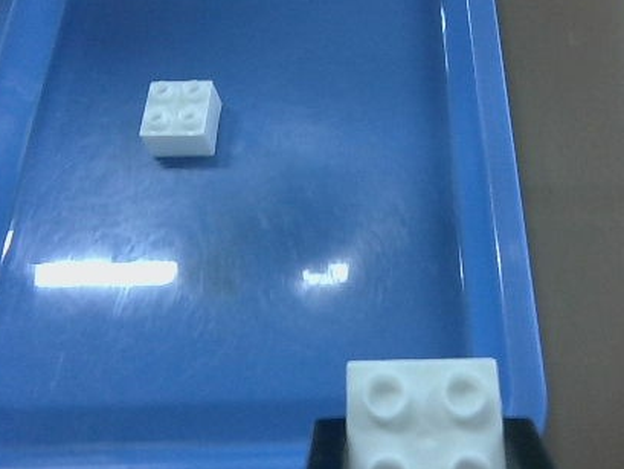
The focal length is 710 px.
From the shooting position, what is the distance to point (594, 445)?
27.1 centimetres

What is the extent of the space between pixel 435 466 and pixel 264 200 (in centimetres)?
21.8

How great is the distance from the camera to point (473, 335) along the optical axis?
0.29 m

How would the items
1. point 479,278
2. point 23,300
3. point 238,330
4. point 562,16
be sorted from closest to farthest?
point 479,278 < point 238,330 < point 23,300 < point 562,16

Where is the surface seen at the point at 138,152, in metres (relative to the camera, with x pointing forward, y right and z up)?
(0.367, -0.088, 0.042)

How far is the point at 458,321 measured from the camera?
0.985 ft

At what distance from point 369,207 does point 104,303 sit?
128 mm

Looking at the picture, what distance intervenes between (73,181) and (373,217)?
152 mm

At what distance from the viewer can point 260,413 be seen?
29.7 cm

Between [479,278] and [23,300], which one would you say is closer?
[479,278]

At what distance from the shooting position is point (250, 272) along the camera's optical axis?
327 millimetres

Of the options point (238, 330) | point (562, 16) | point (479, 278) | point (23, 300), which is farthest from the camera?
point (562, 16)

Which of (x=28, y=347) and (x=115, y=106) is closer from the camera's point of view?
(x=28, y=347)

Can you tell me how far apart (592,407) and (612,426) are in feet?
0.03

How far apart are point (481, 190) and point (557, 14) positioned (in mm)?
141

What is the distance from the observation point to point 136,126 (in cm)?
37.5

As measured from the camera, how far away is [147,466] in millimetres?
267

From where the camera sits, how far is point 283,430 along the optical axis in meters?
0.29

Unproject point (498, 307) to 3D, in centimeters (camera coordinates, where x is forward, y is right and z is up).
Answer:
(27.0, 7.2, -2.9)

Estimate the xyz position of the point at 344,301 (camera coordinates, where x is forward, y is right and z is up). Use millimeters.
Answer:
(313, 14, -30)

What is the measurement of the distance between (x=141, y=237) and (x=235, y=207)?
0.05 m

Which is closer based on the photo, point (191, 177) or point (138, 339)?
point (138, 339)

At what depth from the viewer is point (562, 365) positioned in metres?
0.29
